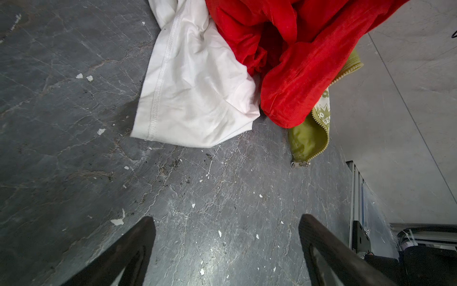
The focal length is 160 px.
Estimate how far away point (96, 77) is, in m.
0.16
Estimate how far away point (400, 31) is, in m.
0.38
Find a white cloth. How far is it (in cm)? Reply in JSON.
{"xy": [197, 99], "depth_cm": 20.4}
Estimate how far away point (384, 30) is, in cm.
38.9
